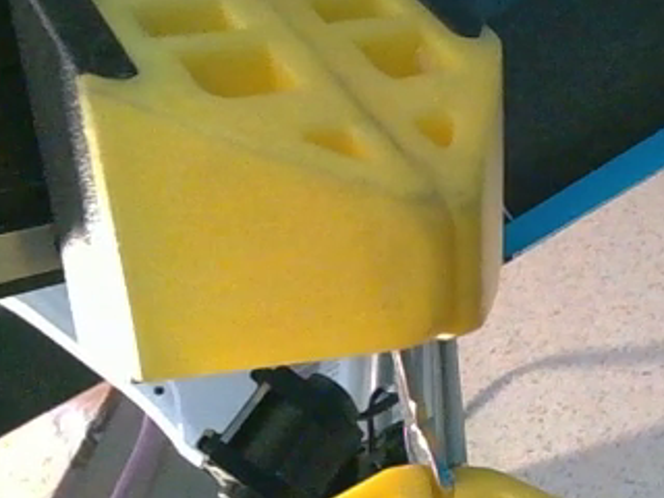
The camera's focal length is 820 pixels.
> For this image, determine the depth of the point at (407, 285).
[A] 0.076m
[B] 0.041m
[A]
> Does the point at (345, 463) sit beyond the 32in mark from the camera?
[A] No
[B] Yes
[A]
